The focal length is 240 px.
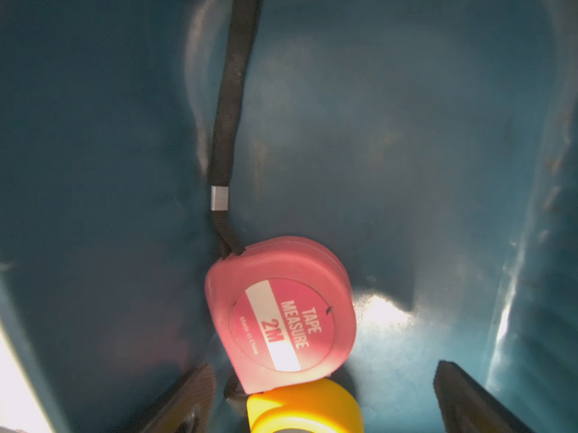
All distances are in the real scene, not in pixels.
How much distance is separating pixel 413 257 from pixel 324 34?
90 millimetres

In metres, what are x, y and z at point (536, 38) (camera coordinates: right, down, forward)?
(0.085, -0.057, 0.079)

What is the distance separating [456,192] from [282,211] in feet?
0.236

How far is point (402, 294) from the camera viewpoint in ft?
0.363

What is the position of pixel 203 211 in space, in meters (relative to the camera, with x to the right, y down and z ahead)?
(-0.037, -0.001, 0.110)

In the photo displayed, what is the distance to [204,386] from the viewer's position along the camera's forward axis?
0.086 metres

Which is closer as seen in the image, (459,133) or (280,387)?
(459,133)

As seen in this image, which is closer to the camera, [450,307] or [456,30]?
[456,30]

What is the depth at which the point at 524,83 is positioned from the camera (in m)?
0.082

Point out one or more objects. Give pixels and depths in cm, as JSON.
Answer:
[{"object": "pink tape measure", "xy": [280, 314], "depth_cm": 10.4}, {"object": "yellow tape measure", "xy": [303, 409], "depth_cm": 11.3}]

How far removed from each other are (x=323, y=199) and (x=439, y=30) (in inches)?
2.68

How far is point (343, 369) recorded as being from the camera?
0.126 meters

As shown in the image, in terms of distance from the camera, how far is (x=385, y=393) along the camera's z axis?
0.415 feet

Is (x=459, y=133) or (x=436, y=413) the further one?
(x=436, y=413)

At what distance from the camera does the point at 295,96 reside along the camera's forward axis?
0.307ft

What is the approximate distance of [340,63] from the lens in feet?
0.289

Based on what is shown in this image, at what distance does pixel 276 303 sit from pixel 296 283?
0.043 feet

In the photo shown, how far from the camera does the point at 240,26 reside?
0.090 meters
